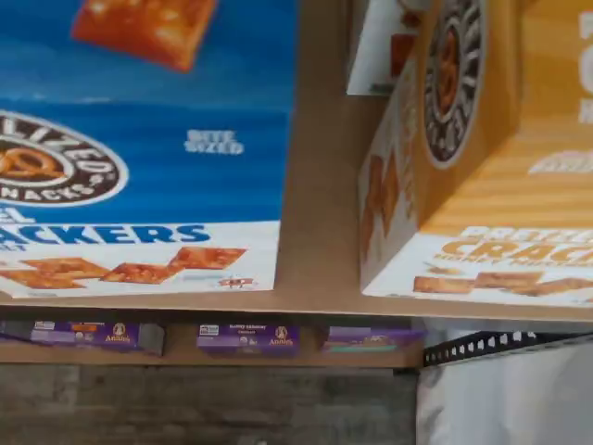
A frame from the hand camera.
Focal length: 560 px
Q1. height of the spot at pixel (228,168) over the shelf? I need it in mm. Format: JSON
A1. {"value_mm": 179}

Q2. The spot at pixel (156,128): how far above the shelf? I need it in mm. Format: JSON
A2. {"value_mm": 200}

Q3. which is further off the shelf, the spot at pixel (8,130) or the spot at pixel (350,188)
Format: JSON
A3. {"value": "spot at pixel (8,130)"}

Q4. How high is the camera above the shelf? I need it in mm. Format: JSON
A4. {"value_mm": 316}

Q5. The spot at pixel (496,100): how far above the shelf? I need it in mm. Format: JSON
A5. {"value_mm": 200}

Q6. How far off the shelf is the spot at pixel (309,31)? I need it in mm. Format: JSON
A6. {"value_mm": 0}

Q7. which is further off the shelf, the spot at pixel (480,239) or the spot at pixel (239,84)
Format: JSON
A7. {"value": "spot at pixel (239,84)"}

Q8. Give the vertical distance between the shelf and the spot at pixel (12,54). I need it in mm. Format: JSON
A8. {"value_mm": 216}

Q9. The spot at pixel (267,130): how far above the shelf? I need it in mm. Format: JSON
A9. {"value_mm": 201}

